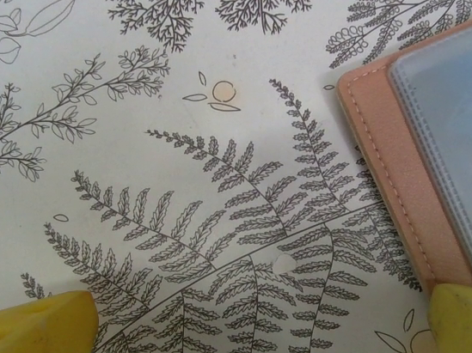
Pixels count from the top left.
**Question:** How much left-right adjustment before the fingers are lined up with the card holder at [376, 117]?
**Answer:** right by 1.3in

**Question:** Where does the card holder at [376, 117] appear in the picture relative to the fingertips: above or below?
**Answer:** above

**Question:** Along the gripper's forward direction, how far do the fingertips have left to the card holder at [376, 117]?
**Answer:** about 1.1in

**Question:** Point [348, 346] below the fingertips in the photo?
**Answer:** yes

